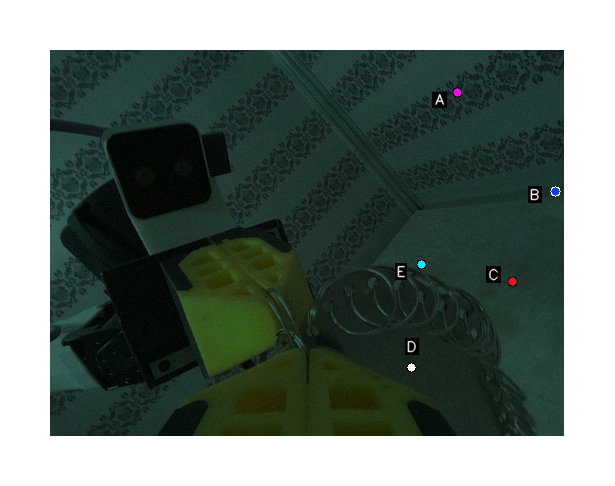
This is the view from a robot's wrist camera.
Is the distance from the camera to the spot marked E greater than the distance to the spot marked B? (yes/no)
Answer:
Yes
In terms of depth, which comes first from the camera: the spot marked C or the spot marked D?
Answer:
The spot marked D
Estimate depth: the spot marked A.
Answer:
Roughly 53.7 cm
